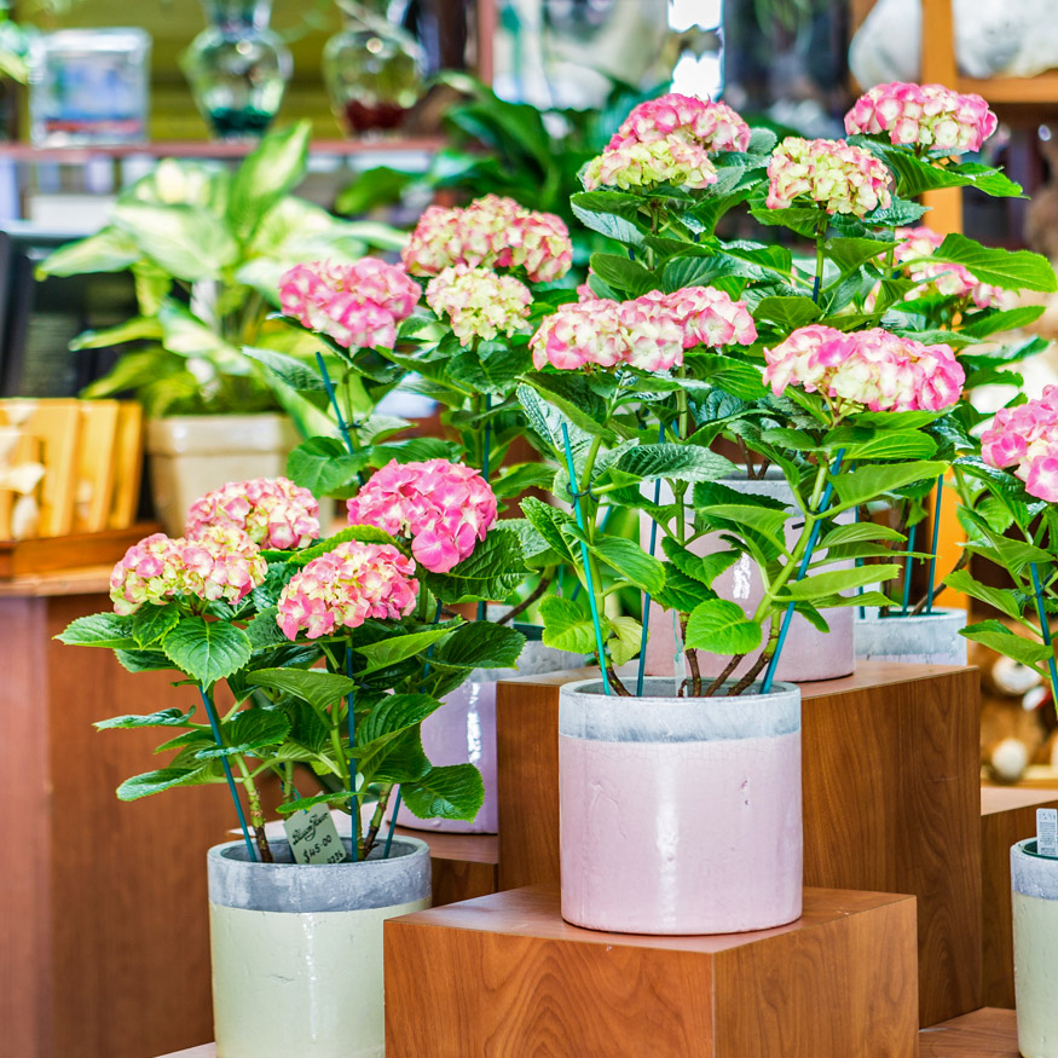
* **the potted hydrangea plant at column 703, row 521 distance from lens:** 1.6m
* **distance from camera to the gray rimmed pot at column 677, row 809:** 1.6m
* **which nearer point column 92, row 506 vs point column 926, row 155:** point column 926, row 155
* **the wooden display block at column 847, row 802 depth estimate:** 1.8m
* **depth of point column 90, row 487:** 2.8m
* **point column 1052, row 885 camera range:** 1.7m
* **Euclidean distance the gray rimmed pot at column 677, row 809 to the potted hydrangea plant at column 703, row 521:** 0.2m
